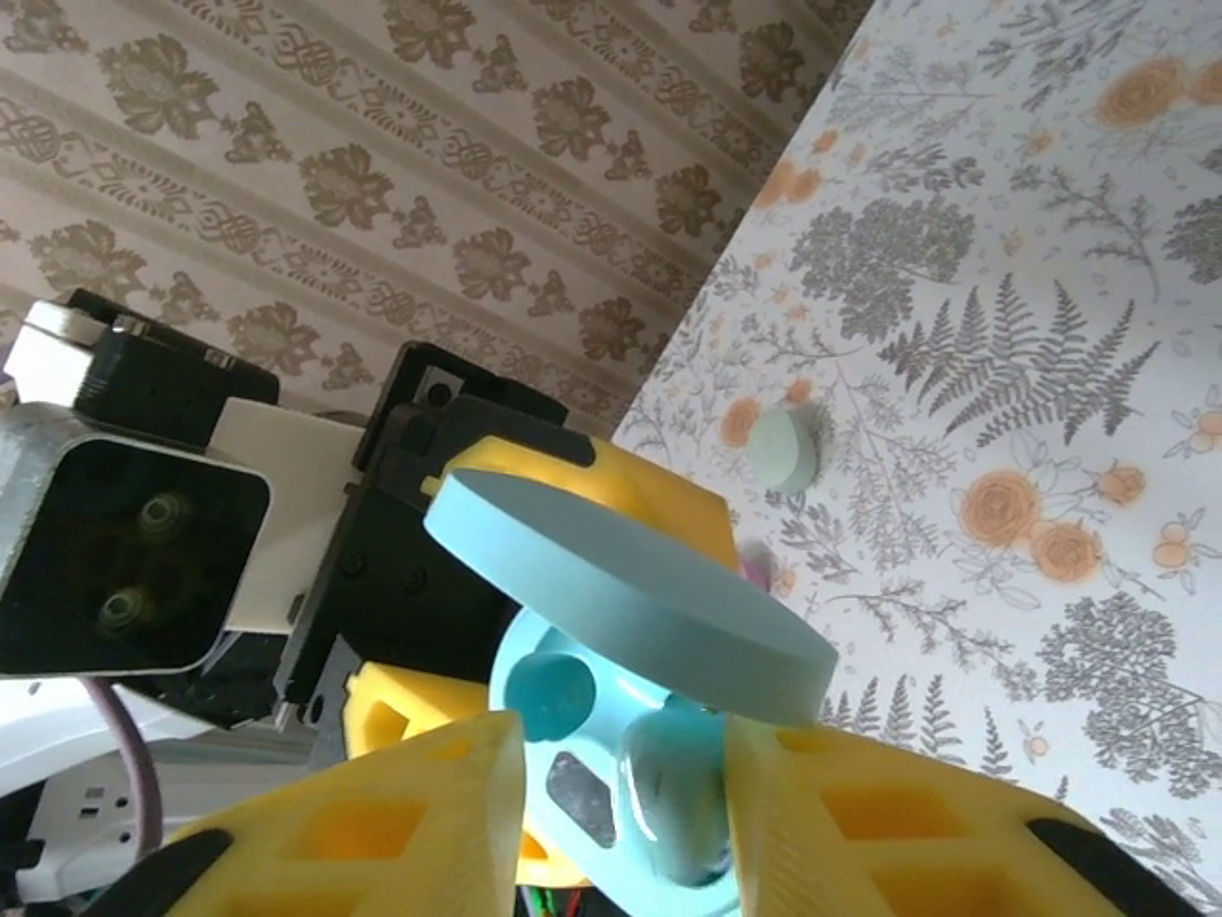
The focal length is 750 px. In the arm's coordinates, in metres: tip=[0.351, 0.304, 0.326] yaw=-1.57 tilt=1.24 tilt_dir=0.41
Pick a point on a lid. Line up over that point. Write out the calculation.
Lid: at (673, 616)
Going straight down, the gripper lands at: (661, 749)
Error right in the picture ≈ 0.021 m
Error up in the picture ≈ 0.006 m
Picture right, in the arm's axes = (cos(yaw), sin(yaw)) = (cos(-1.57), sin(-1.57)) = (0.001, -1.000)
Picture up, in the arm's axes = (-sin(yaw), cos(yaw)) = (1.000, 0.001)
Move = error right × picture right + error up × picture up = 0.021 × (0.001, -1.000) + 0.006 × (1.000, 0.001) = (0.006, -0.021) m
New position = tip + move = (0.351, 0.304) + (0.006, -0.021) = (0.357, 0.283) m
Length of the move = √(0.006² + (-0.021)²) = 0.022 m
Already lined up (within 0.02 m)? 0.022 ≥ 0.02, so no
